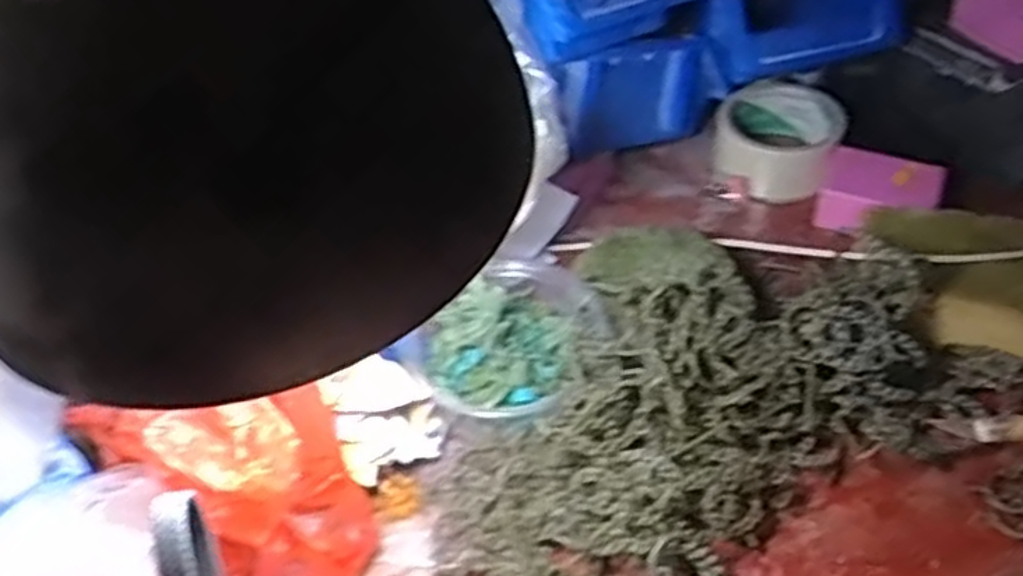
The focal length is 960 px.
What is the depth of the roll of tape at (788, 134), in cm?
73.4
